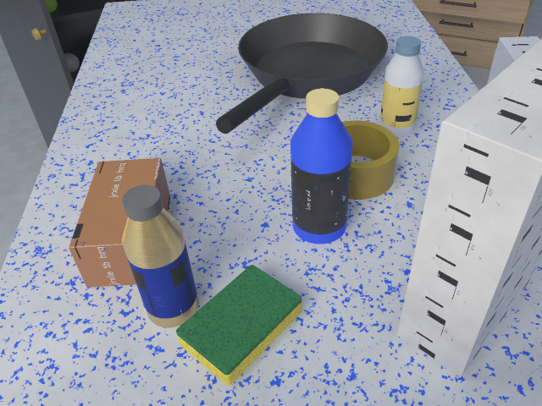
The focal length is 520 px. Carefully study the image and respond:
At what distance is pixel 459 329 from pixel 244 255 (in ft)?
0.783

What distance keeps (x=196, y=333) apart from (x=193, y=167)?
274mm

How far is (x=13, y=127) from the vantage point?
2076 millimetres

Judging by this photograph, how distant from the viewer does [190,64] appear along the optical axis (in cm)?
88.9

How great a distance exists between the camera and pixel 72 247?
0.496 m

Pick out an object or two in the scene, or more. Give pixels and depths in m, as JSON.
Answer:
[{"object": "pan", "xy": [306, 58], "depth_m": 0.878}, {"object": "bottle", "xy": [158, 258], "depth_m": 0.431}, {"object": "box", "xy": [502, 193], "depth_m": 0.313}]

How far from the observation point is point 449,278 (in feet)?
1.269

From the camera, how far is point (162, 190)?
0.589 m

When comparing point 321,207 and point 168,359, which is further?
point 321,207

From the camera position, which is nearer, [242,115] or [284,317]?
[284,317]

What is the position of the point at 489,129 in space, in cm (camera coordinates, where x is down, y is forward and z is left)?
(-4.4, 30.8, -13.2)

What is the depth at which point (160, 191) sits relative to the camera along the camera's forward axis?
0.580 metres

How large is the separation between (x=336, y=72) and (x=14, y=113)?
1.762 metres

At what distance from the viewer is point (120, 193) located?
550mm

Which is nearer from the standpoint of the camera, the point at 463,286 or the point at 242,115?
the point at 463,286

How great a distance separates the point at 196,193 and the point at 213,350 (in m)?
0.241

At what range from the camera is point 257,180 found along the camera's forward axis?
652mm

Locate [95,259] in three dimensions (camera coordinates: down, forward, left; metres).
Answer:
(0.055, 0.508, 0.172)
